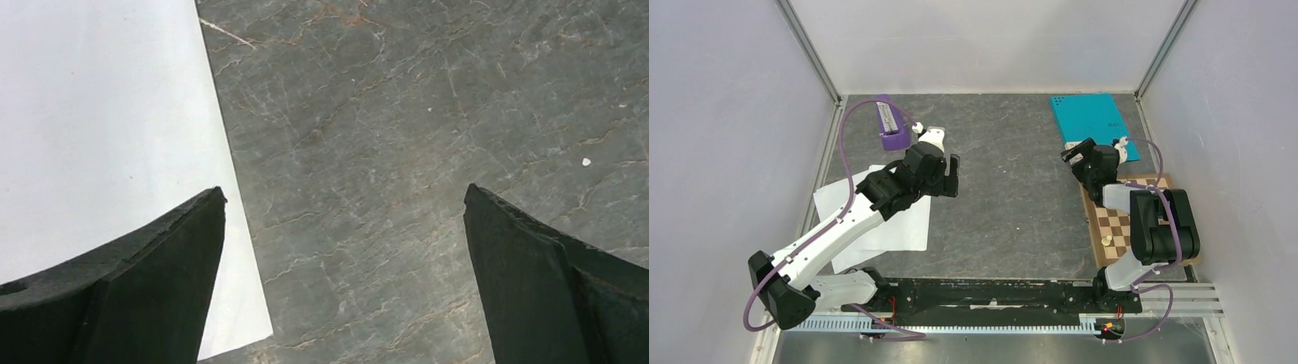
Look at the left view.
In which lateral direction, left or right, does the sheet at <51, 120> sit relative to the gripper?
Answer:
left
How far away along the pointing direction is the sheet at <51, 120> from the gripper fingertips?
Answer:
14.2 cm
